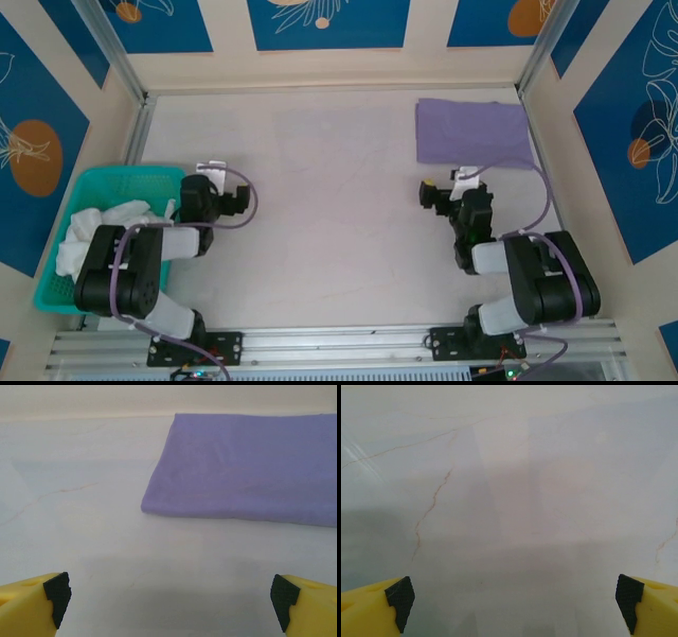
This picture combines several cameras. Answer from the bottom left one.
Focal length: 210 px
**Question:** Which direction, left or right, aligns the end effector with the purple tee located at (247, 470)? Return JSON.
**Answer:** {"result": "right"}

